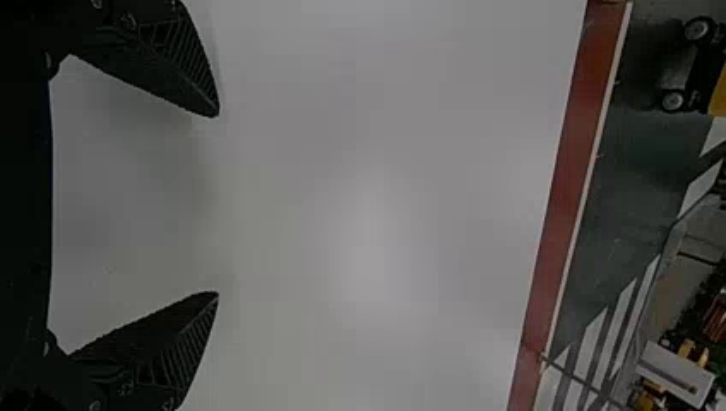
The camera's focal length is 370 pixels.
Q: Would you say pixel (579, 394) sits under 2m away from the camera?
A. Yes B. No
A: B
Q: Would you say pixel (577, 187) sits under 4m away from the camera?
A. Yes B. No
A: A
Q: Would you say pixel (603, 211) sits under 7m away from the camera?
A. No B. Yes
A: B
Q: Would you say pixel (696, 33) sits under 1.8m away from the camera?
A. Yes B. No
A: B
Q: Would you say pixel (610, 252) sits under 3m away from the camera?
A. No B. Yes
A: A
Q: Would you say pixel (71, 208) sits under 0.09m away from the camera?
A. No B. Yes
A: A
